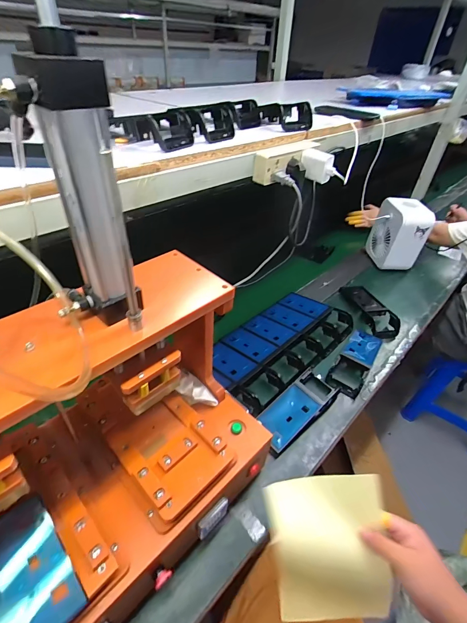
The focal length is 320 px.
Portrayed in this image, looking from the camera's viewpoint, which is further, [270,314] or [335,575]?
[270,314]

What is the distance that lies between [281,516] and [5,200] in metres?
0.529

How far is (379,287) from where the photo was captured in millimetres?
1195

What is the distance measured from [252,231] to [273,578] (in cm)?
145.5

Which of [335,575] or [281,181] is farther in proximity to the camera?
[281,181]

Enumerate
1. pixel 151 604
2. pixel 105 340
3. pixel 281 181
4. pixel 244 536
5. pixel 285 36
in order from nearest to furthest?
pixel 105 340
pixel 151 604
pixel 244 536
pixel 281 181
pixel 285 36

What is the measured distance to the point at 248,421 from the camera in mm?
514

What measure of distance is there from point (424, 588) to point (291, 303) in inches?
26.28

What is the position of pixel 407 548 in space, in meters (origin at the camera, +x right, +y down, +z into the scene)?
(0.223, 0.304, 0.410)

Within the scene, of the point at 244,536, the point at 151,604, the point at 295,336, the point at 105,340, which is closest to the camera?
the point at 105,340

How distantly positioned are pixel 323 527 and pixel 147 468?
0.845 ft

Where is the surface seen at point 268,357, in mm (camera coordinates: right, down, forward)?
(82, 107, 744)

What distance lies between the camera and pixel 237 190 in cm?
169.2

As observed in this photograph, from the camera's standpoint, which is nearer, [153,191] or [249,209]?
[153,191]

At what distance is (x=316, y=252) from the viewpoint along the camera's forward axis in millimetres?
1143

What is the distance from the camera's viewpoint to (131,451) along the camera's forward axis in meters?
0.432

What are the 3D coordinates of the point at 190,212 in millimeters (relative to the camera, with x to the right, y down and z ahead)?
(-237, -544, 1751)

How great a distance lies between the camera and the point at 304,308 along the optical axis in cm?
92.1

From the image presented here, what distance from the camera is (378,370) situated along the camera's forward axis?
798 millimetres

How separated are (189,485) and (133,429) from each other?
0.379 feet

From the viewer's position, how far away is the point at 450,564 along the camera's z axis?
2.468 feet

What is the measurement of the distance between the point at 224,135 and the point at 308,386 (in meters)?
0.527

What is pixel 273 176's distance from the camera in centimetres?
58.3
